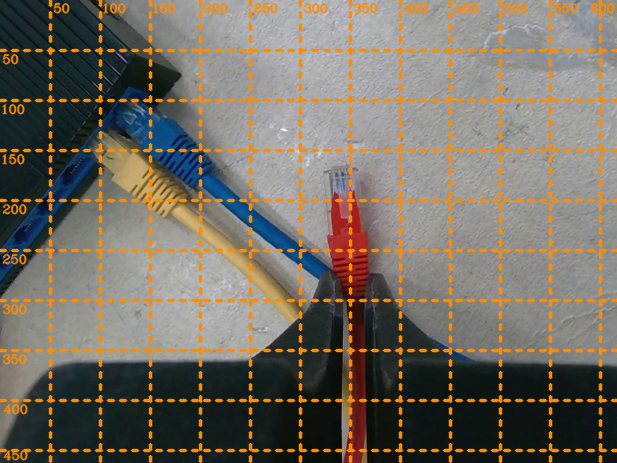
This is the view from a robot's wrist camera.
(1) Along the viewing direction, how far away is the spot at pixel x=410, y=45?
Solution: Close to 0.145m.
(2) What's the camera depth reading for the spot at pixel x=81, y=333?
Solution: That's 0.183m.
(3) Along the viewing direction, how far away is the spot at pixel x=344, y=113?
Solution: Approximately 0.152m.
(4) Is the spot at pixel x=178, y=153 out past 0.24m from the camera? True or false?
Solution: false
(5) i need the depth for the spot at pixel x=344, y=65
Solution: 0.150m from the camera.
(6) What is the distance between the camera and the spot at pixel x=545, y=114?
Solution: That's 0.137m.
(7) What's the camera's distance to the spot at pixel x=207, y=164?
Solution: The spot at pixel x=207, y=164 sits about 0.155m away.
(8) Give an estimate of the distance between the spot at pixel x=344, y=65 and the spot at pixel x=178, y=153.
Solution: I get 0.064m.
